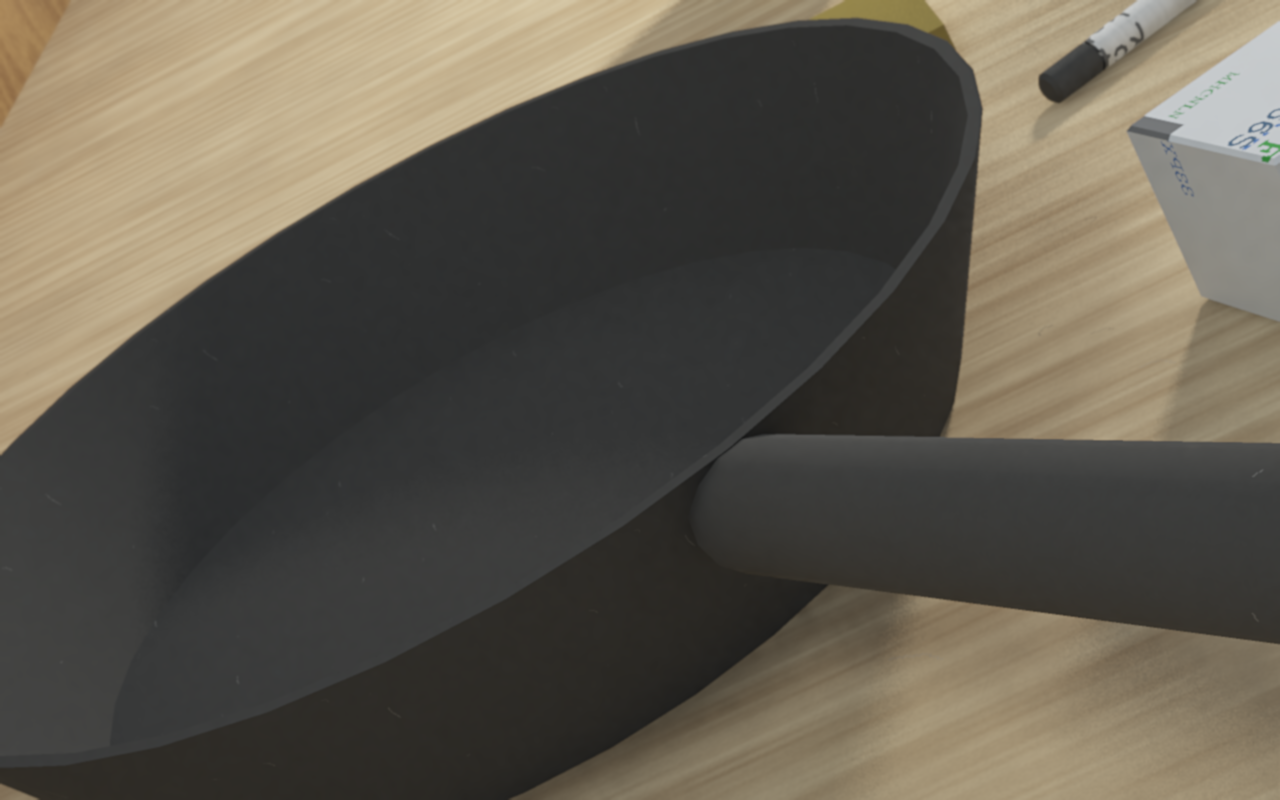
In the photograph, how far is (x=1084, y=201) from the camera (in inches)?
20.56

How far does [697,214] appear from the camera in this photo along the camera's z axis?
582 mm

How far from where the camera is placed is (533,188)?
60.1 centimetres

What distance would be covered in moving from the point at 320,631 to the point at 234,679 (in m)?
0.02

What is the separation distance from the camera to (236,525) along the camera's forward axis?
58.2cm

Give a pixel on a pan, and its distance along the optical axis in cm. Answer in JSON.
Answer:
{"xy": [541, 414], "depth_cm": 55.3}

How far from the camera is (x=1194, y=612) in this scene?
28.4cm

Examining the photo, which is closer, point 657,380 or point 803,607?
point 803,607

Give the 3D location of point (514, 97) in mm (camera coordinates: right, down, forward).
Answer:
(-38, -91, 774)

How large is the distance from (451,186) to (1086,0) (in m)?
0.16

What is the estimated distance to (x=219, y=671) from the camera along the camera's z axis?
20.51 inches

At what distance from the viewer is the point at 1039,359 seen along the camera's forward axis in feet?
1.56

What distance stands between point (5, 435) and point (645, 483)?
0.30 meters

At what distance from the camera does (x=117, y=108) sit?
1021 mm

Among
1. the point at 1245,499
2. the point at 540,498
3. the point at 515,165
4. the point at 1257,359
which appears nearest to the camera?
the point at 1245,499

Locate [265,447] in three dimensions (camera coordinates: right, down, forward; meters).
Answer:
(-0.086, 0.011, 0.593)

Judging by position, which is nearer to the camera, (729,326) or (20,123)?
(729,326)

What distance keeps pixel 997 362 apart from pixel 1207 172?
6.5cm
